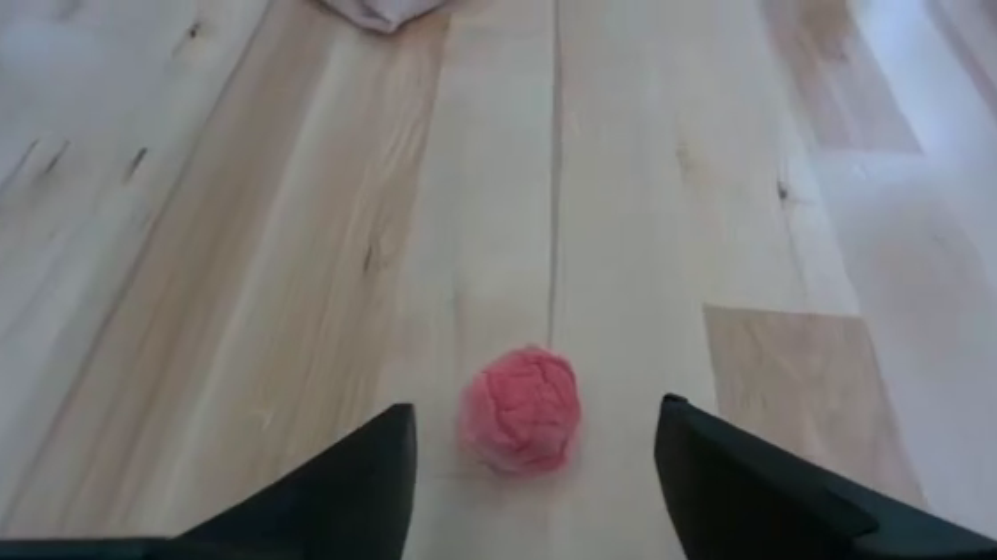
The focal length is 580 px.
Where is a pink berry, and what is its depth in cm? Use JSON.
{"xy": [523, 409], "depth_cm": 12.9}
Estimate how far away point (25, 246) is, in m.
0.168
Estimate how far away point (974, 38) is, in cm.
24.8
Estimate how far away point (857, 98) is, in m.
0.222
